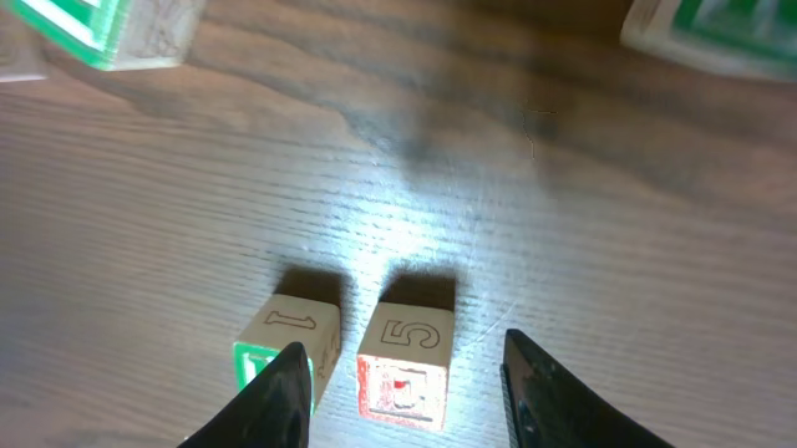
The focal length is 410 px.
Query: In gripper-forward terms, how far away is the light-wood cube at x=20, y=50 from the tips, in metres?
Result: 0.077
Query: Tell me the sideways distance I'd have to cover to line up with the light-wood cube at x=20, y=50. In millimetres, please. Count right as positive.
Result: -128
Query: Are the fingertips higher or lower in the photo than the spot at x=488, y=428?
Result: higher
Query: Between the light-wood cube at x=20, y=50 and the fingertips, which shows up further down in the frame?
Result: the fingertips
